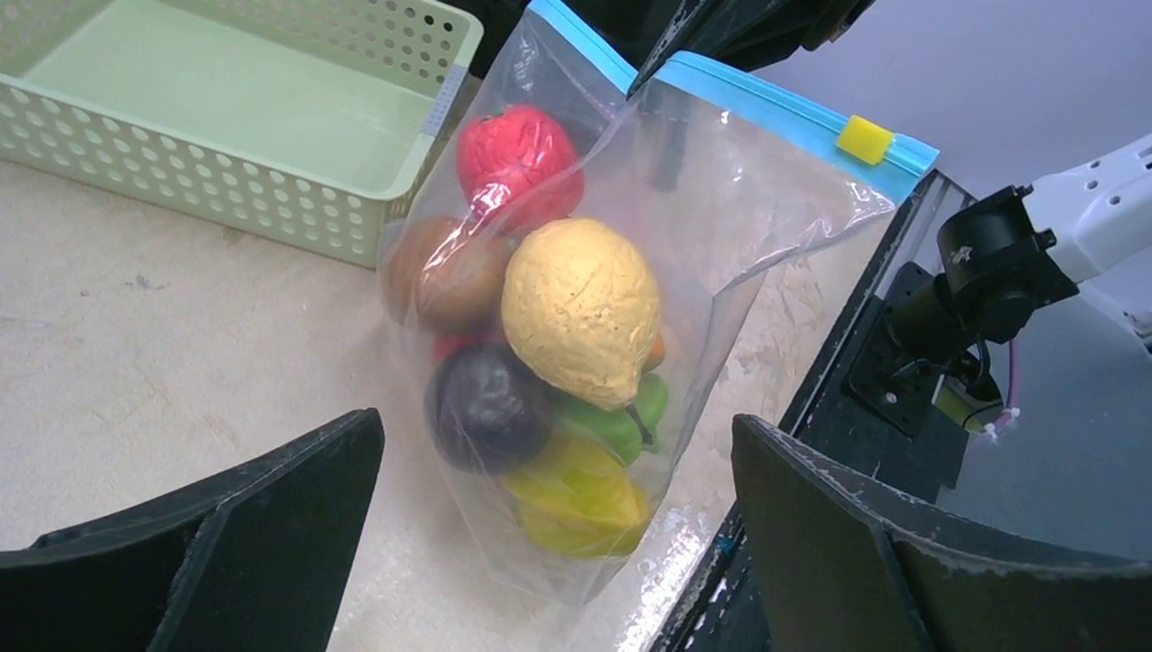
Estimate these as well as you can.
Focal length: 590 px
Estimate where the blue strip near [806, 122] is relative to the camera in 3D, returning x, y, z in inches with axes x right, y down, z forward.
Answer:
(2.8, -2.6, 7.2)
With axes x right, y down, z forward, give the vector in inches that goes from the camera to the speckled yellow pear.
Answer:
(0.0, -0.6, 9.5)
